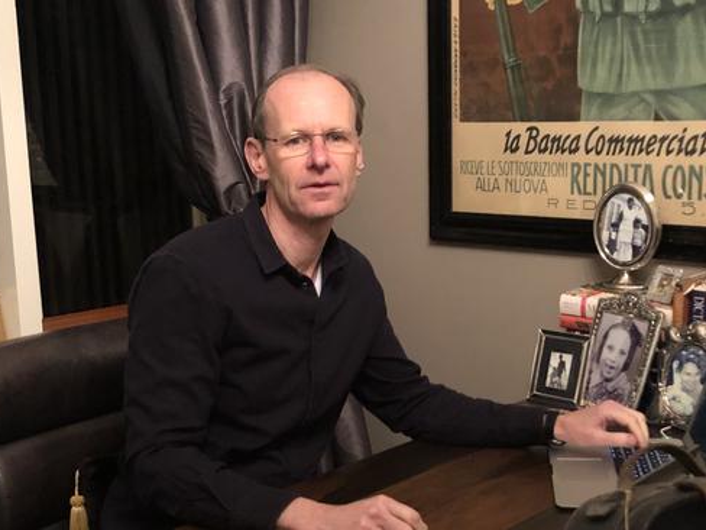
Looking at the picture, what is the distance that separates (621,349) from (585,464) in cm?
30

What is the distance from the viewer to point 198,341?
1.32 metres

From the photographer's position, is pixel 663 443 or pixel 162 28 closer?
pixel 663 443

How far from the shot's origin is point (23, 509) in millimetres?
1463

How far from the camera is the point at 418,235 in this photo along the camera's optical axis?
222 centimetres

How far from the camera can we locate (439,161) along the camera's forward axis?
2092 mm

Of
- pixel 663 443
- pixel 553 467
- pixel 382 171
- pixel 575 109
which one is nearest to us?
pixel 663 443

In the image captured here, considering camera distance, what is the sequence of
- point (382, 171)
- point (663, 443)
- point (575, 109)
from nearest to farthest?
point (663, 443)
point (575, 109)
point (382, 171)

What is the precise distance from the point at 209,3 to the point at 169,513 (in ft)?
4.22

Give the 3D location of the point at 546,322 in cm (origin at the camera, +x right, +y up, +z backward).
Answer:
(44, -13, -195)

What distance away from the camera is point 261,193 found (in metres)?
1.54

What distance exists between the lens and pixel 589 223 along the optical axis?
5.97ft

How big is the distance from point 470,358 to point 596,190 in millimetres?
559

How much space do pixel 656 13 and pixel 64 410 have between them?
1.34 metres

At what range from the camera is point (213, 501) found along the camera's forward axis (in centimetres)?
121

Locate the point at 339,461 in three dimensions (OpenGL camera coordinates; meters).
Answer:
(-0.03, -0.48, -2.10)

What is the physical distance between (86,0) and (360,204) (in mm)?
894

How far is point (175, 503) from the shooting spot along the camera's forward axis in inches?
48.7

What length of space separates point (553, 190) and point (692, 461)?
0.97 meters

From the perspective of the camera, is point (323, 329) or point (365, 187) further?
point (365, 187)

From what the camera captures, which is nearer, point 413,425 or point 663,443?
point 663,443

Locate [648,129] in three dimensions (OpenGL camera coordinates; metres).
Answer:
(0.60, 0.27, -1.71)

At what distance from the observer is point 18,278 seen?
2066 mm
